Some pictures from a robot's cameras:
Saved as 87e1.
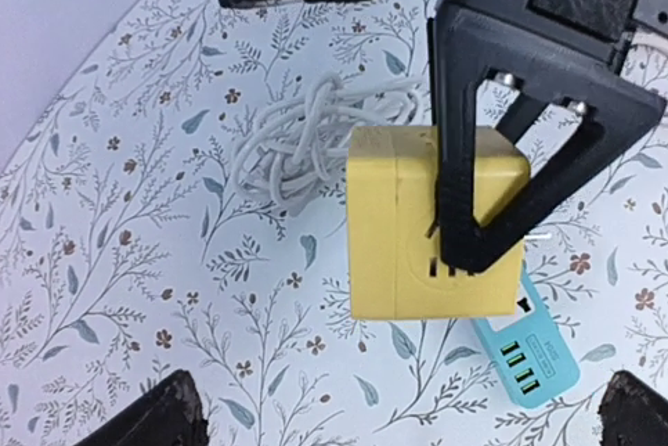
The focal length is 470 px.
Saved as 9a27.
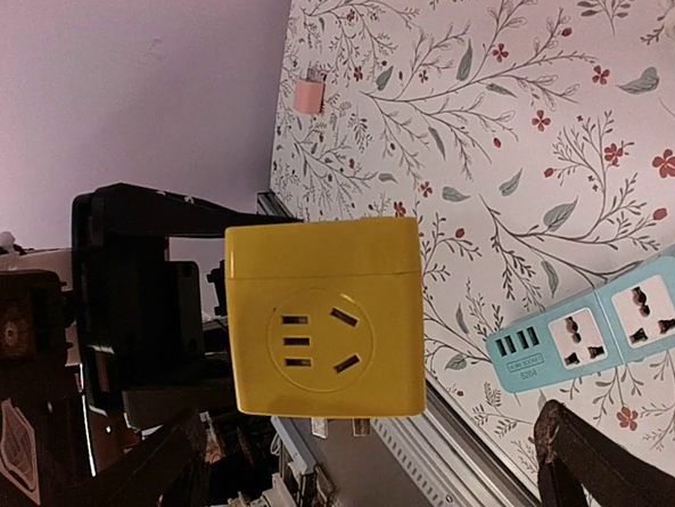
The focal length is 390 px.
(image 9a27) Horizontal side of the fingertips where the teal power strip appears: right
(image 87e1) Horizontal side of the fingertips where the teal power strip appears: right
